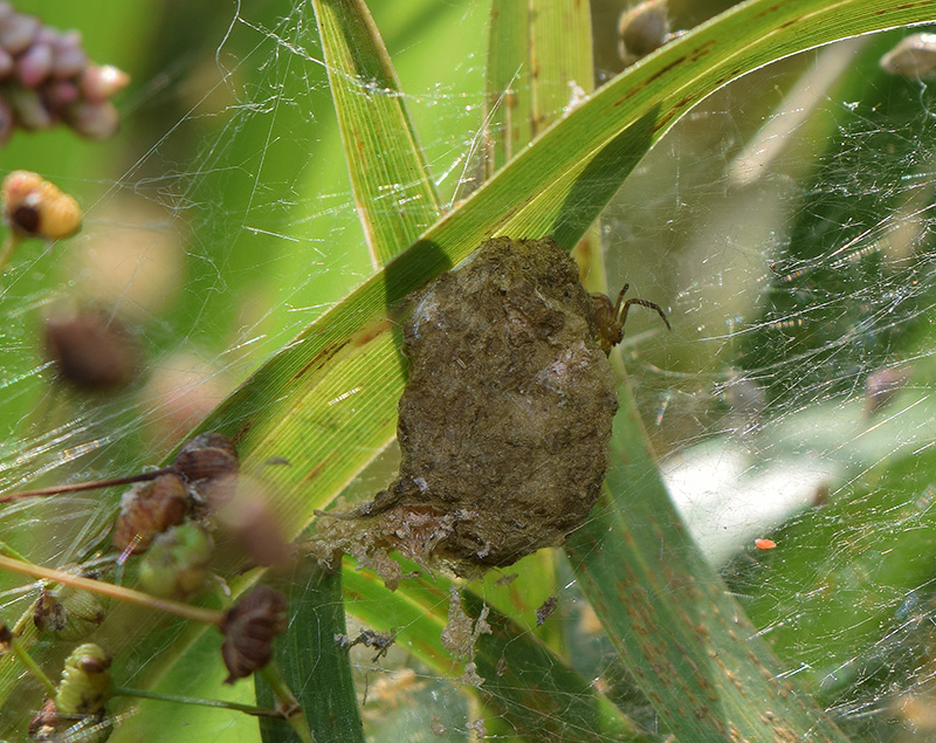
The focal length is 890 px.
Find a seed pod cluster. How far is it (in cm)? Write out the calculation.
Location: (172, 492)
Endpoints: (114, 545), (228, 440)
Apparent size = sqrt((228 - 114)^2 + (545 - 440)^2) = 155 px
Actual size: about 1.0 cm
Depth = focal length * actual size / apparent size = 890 * 1.0 / 155 = 5.7 cm
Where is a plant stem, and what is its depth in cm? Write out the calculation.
Location: (197, 701)
Endpoints: (114, 689), (282, 715)
Apparent size = sqrt((282 - 114)^2 + (715 - 689)^2) = 170 px
Actual size: about 1.1 cm
Depth = focal length * actual size / apparent size = 890 * 1.1 / 170 = 5.8 cm
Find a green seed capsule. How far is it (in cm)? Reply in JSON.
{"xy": [177, 562], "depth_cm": 5.5}
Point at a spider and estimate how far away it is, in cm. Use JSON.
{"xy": [617, 317], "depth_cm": 7.5}
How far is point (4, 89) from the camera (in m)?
0.059
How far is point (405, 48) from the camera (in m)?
0.084
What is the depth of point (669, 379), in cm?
8.1
